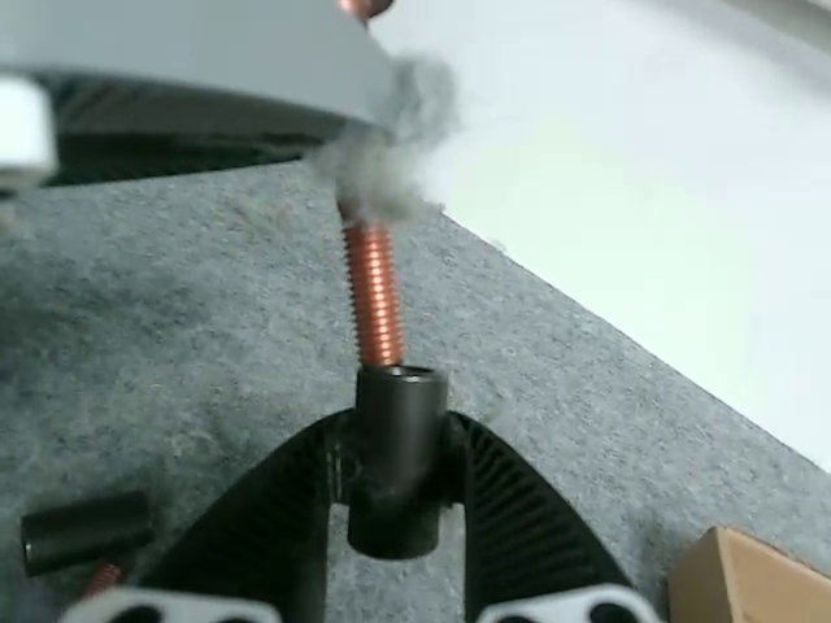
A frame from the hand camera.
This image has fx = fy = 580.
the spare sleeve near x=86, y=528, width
2.0 centimetres
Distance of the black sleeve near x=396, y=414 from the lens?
10.9 centimetres
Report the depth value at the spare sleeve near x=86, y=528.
17.7 centimetres
